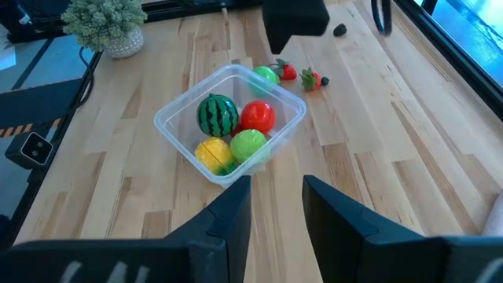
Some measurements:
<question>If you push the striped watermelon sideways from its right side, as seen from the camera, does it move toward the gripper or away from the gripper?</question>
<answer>away from the gripper</answer>
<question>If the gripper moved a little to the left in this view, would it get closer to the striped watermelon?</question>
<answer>yes</answer>
